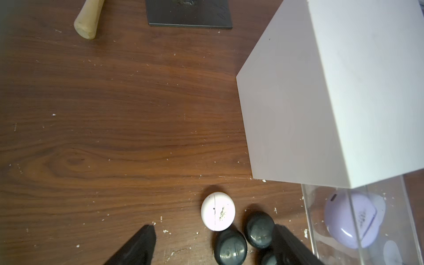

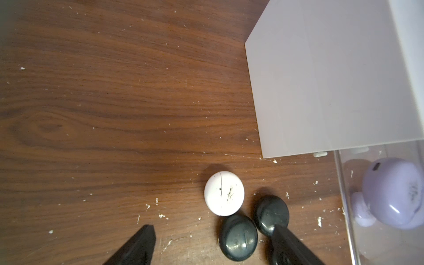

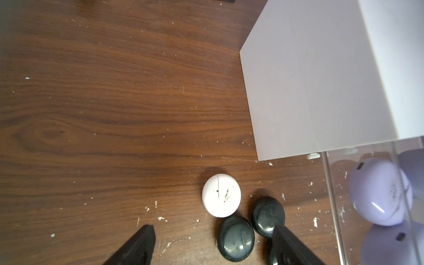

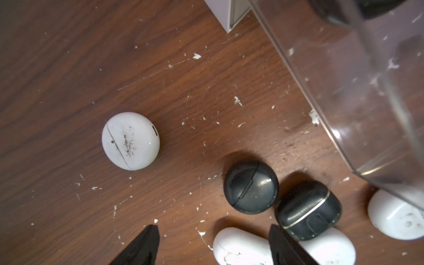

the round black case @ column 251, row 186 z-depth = 128 millimeters
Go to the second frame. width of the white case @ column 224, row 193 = 48 millimeters
